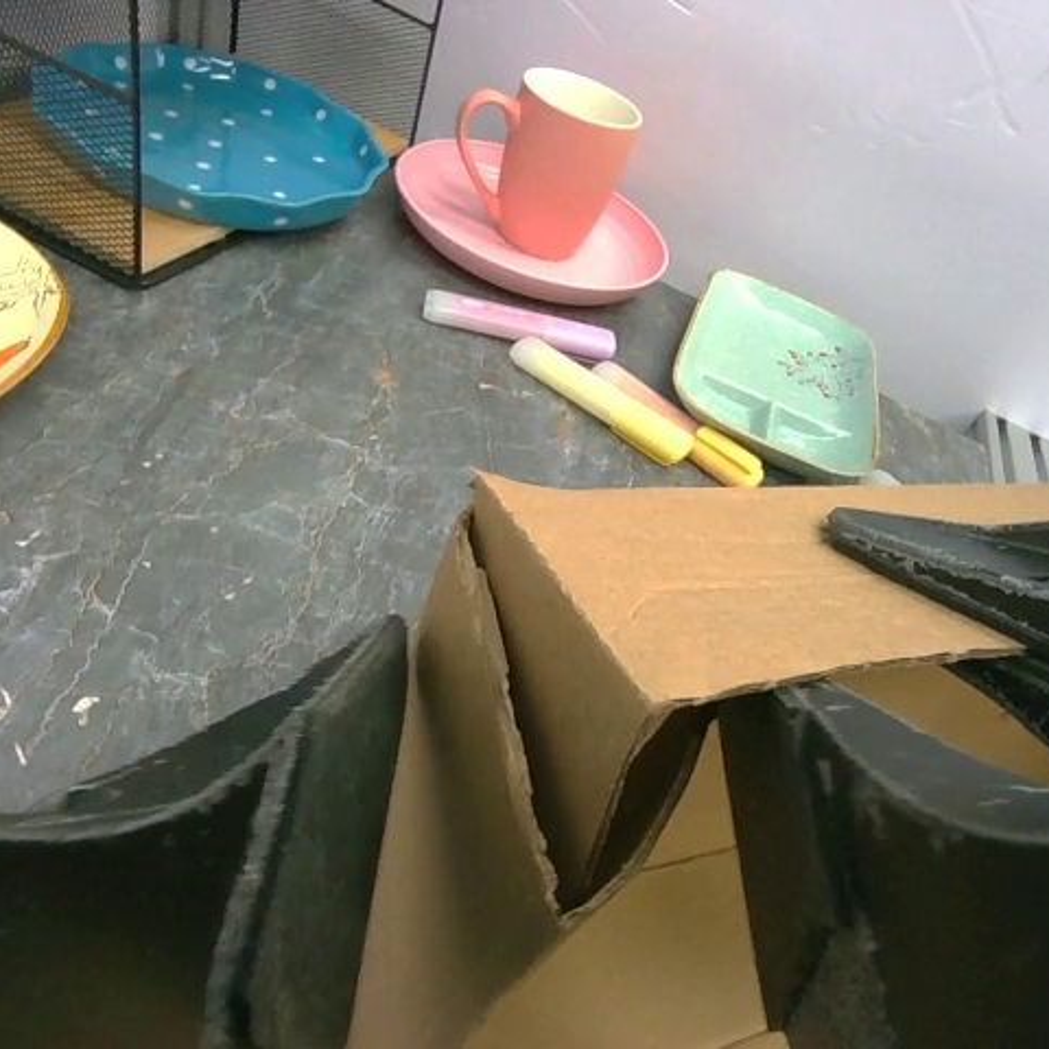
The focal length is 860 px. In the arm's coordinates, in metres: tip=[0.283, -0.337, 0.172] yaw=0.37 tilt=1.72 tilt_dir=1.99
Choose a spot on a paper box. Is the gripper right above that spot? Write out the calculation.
Paper box: pixel (733, 580)
Going straight down, the gripper lands at: (560, 634)
Error right in the image ≈ 0.018 m
Error up in the image ≈ -0.008 m (measured in the arm's xy plane; from this camera angle, the point appears above the landing spot)
Image right, in the arm's axes = (cos(yaw), sin(yaw)) = (cos(0.37), sin(0.37)) = (0.932, 0.362)
Image up, in the arm's axes = (-sin(yaw), cos(yaw)) = (-0.362, 0.932)
Move = error right × image right + error up × image up = 0.018 × (0.932, 0.362) + (-0.008) × (-0.362, 0.932) = (0.020, -0.001) m
Target = tip + move = (0.283, -0.337) + (0.020, -0.001) = (0.303, -0.338) m
Length of the move = √(0.020² + (-0.001)²) = 0.02002 m
Lined up (within 0.02 m)? 0.02002 ≥ 0.02, so no
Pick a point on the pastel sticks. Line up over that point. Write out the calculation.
Pastel sticks: pixel (604, 405)
Going straight down, the gripper lands at: (560, 634)
Error right in the image ≈ 0.065 m
Error up in the image ≈ 0.307 m
Image right, in the arm's axes = (cos(yaw), sin(yaw)) = (cos(0.37), sin(0.37)) = (0.932, 0.362)
Image up, in the arm's axes = (-sin(yaw), cos(yaw)) = (-0.362, 0.932)
Move = error right × image right + error up × image up = 0.065 × (0.932, 0.362) + 0.307 × (-0.362, 0.932) = (-0.051, 0.310) m
Target = tip + move = (0.283, -0.337) + (-0.051, 0.310) = (0.232, -0.027) m
Length of the move = √((-0.051)² + 0.310²) = 0.314 m
Lined up before the move (within 0.02 m)? 0.314 ≥ 0.02, so no
